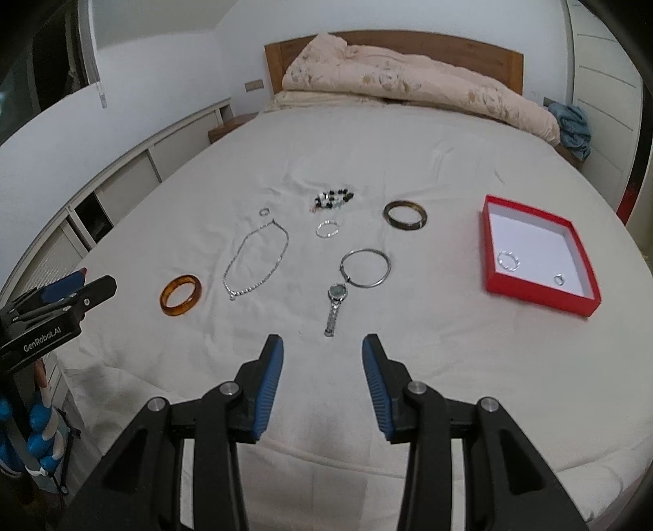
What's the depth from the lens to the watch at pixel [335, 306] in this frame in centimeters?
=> 29.9
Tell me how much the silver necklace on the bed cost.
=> I can't tell what the necklace cost from a photo.
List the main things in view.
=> Bed, bangles, necklace, watch, rings, beaded bracelet, open box, floral bedding, grippers
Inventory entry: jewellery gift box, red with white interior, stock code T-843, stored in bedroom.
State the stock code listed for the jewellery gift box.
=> The stock code listed for the jewellery gift box is T-843.
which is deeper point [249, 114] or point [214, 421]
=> point [249, 114]
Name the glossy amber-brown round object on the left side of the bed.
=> A bangle
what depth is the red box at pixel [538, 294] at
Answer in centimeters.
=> 23.8
